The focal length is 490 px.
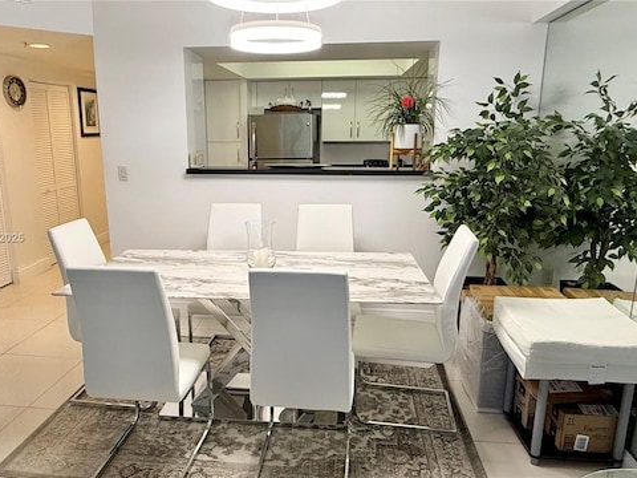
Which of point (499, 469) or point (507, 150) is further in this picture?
point (507, 150)

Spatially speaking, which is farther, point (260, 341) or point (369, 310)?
point (369, 310)

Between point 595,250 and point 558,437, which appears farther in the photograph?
point 595,250

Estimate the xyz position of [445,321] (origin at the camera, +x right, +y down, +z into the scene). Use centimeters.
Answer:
(58, 38, 232)

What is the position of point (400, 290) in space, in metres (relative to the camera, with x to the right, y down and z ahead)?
(0.36, 0.23, 2.23)

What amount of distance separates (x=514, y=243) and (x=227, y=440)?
7.07 feet

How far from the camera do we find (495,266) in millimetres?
3295

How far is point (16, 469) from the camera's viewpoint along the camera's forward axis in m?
2.07

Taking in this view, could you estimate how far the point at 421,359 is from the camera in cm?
233

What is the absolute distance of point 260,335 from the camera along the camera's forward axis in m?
1.89

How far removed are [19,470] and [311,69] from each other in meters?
5.14

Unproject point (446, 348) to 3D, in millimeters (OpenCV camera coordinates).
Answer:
(590, 509, 2353)

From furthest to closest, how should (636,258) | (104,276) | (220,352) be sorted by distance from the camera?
(220,352), (636,258), (104,276)

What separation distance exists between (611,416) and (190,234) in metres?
2.88

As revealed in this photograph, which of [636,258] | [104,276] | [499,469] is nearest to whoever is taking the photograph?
[104,276]

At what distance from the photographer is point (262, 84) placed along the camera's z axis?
6.16 meters

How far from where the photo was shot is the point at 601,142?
2.79 m

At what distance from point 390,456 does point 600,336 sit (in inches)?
40.8

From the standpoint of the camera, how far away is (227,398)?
2.67m

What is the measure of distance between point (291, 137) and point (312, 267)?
11.5 ft

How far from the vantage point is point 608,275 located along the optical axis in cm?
306

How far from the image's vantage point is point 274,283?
1764 mm

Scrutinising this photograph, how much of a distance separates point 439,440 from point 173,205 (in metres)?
2.51
